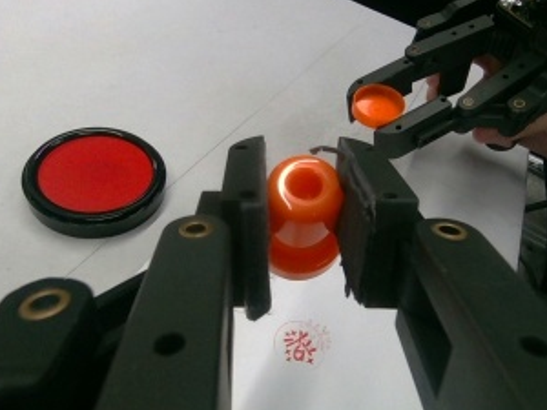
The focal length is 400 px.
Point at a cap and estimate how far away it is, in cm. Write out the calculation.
Position in the image: (378, 104)
Edges: (350, 106), (405, 106)
Span in pixels = 405 − 350 = 55 px
Actual span ≈ 2.8 cm
Depth = focal length × actual span ÷ span in pixels = 400 × 2.8 ÷ 55 = 20.4 cm
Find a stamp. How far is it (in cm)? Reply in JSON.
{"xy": [303, 214], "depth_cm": 10.2}
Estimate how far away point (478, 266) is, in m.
0.068
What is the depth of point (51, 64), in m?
0.270
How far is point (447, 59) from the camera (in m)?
0.220
